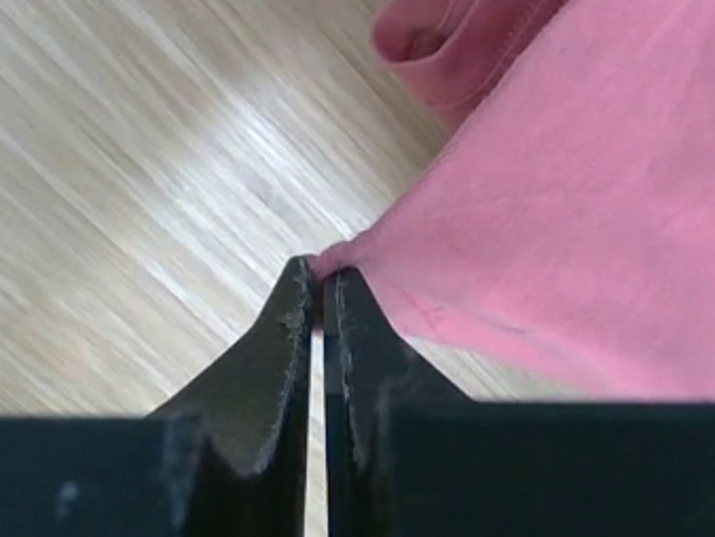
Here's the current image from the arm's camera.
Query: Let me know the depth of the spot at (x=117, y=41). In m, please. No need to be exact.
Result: 0.27 m.
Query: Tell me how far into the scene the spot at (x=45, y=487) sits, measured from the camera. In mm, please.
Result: 33 mm.
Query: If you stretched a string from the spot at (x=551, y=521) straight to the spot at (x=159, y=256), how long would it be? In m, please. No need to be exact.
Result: 0.29 m.
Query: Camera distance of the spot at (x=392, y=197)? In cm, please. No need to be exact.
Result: 31 cm.
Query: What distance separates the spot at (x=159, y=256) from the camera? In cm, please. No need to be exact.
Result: 31 cm.
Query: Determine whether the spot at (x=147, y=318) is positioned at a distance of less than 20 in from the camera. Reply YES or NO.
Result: YES.
